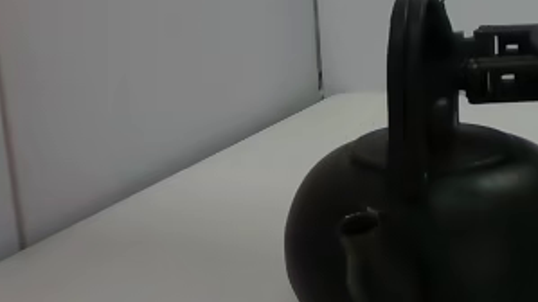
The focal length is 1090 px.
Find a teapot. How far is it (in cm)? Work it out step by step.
Location: (438, 234)
Edge pixels: (297, 297), (516, 136)
Size in pixels = √((516 − 297)² + (297 − 136)²) = 272 px
Physical size ≈ 11.3 cm
Distance from the camera = focal length × physical size / size in pixels = 1090 × 11.3 / 272 = 45.3 cm
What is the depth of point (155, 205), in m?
0.69
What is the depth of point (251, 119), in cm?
84.8
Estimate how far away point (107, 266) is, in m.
0.59
